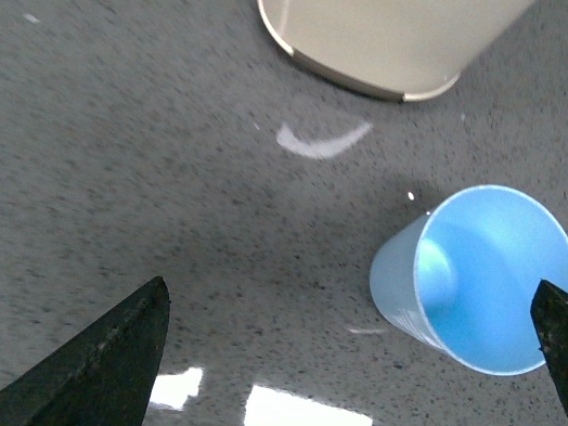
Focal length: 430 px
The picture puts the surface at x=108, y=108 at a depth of 24.7 centimeters.
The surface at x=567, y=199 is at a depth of 28.5 centimeters.
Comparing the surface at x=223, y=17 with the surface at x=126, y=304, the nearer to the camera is the surface at x=126, y=304.
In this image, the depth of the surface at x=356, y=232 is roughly 25.5 centimeters.
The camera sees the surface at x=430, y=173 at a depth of 27.2 centimeters.
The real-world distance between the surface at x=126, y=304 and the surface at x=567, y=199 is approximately 30.0 centimeters.
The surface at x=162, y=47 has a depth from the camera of 26.1 centimeters.
